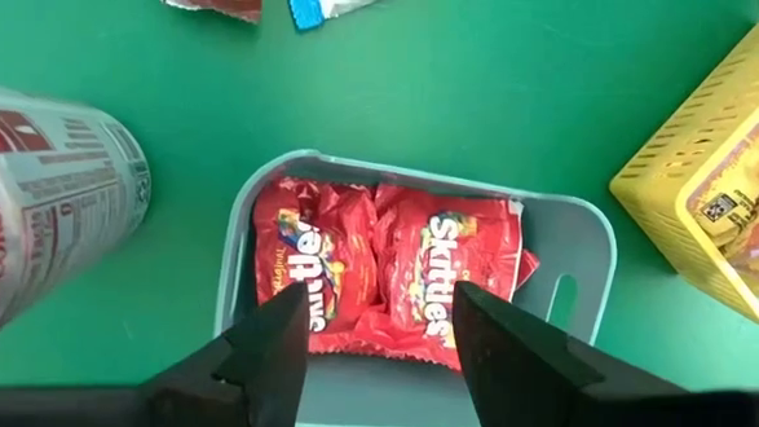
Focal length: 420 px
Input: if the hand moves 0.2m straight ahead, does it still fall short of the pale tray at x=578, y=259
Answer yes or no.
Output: no
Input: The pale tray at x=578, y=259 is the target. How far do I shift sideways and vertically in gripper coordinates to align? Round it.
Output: The gripper should go 0.09m to the right and 0.02m down.
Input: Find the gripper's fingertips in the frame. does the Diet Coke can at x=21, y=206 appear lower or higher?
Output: The Diet Coke can at x=21, y=206 is higher in the frame.
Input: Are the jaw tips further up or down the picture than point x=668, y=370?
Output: In the picture, the jaw tips appear further up.
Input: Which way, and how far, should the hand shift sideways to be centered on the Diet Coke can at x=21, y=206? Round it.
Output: Should be 0.08m to the left.
